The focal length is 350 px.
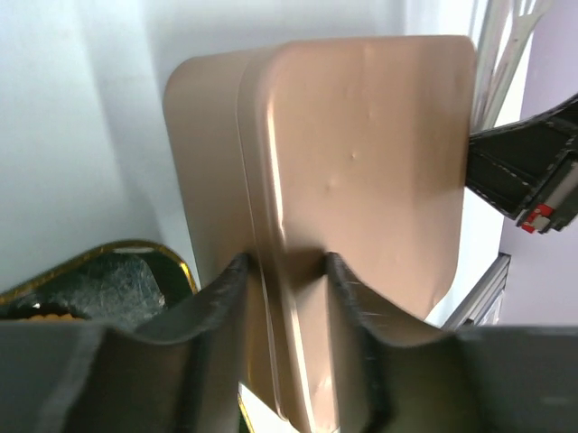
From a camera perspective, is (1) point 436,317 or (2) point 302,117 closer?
(2) point 302,117

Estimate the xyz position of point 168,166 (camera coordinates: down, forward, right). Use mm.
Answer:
(-24, 159, -56)

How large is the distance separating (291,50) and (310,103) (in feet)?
0.059

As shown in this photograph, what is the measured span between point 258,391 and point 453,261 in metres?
0.174

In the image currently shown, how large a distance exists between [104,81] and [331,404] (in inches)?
6.70

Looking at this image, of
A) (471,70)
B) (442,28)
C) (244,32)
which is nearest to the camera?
(244,32)

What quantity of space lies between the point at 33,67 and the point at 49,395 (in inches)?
5.02

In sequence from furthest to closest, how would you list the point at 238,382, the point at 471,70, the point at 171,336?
the point at 471,70 → the point at 238,382 → the point at 171,336

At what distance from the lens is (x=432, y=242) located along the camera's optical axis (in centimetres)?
22.5

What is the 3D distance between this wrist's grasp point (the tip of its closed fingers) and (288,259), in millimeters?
21

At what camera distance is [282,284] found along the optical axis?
13.1cm

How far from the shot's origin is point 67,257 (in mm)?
139

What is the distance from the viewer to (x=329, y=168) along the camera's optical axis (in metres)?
0.134

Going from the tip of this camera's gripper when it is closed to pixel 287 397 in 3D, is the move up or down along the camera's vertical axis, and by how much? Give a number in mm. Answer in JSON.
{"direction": "down", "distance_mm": 61}

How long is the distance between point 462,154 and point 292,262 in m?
0.168

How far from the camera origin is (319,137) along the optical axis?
12.7 cm

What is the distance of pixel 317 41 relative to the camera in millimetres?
123

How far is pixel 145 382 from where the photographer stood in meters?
0.049

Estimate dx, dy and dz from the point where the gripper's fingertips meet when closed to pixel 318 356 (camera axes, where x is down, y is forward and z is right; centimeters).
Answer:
(4.1, 0.0, 1.3)

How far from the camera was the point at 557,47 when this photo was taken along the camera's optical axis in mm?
543

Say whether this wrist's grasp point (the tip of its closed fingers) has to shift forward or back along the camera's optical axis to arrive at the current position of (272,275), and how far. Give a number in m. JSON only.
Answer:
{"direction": "back", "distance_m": 0.018}

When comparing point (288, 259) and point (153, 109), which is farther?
point (153, 109)

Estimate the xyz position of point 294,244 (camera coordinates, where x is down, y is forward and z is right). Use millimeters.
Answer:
(9, 129, 1)

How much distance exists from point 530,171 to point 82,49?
9.79 inches

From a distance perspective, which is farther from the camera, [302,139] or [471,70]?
[471,70]

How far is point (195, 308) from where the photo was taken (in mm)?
88

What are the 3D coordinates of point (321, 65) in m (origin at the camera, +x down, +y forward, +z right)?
(-0.054, 0.122, 0.010)
